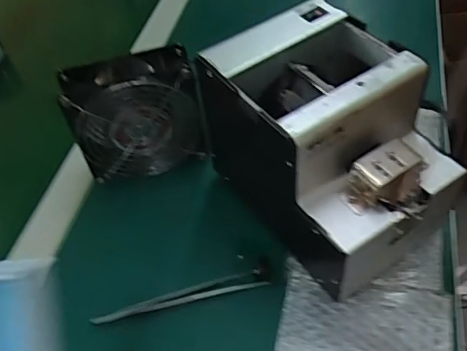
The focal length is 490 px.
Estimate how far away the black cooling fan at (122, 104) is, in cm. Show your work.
Edges: (58, 103), (193, 73)
Physical size ~ 13.3 cm
Size in the image = sqrt((193 - 58)**2 + (103 - 73)**2) = 138 px
Depth = focal length * physical size / size in the image = 490 * 13.3 / 138 = 47.2 cm
